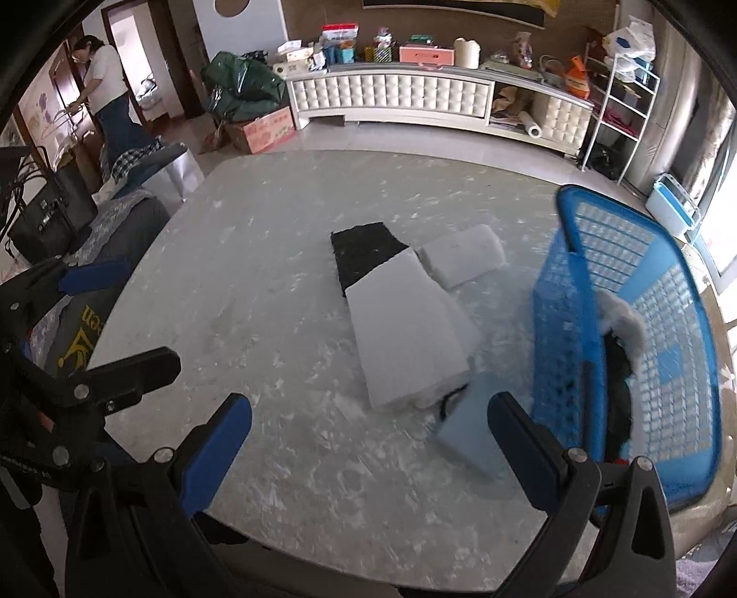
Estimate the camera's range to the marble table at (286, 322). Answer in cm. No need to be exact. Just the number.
28
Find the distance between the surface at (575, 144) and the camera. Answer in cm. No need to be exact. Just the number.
102
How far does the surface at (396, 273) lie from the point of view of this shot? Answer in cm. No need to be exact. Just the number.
25
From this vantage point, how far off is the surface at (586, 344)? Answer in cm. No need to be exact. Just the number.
12
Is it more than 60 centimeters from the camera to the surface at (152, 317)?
no
